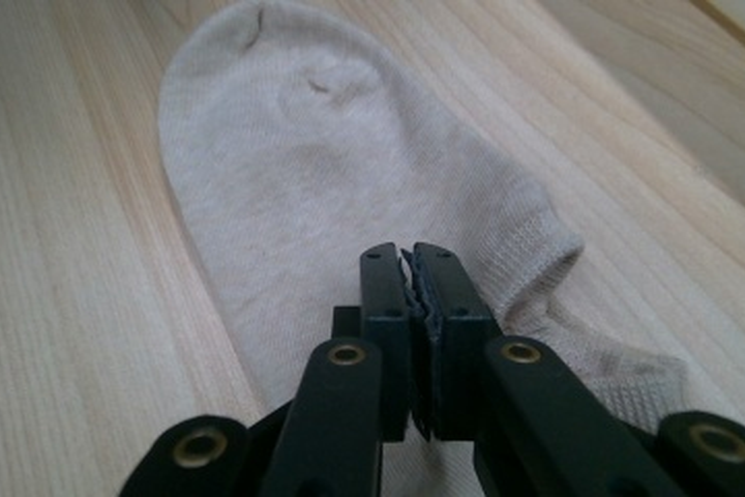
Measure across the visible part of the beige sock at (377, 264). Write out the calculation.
True span ≈ 8.5 cm
Opposite edges: (246, 367), (510, 161)
Span in the image = √((510 − 246)² + (367 − 161)²) = 335 px
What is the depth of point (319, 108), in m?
0.13
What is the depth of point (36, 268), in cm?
13.0
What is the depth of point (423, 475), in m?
0.10
